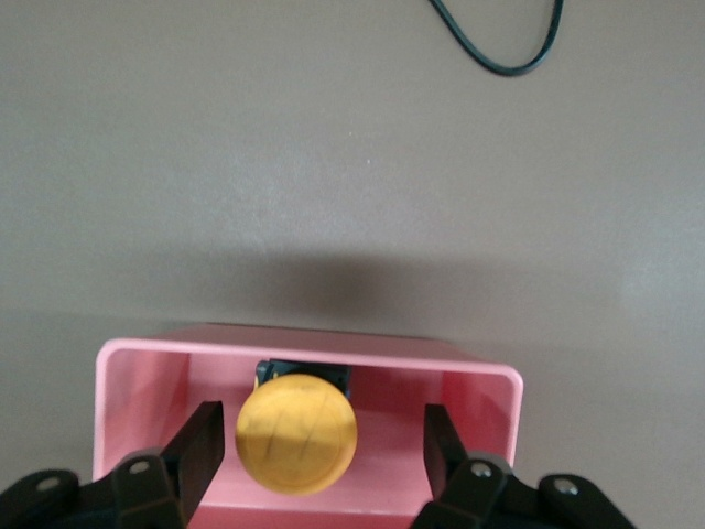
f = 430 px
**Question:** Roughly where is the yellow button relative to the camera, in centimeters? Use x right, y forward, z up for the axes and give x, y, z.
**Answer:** (-1.8, 13.1, -5.0)

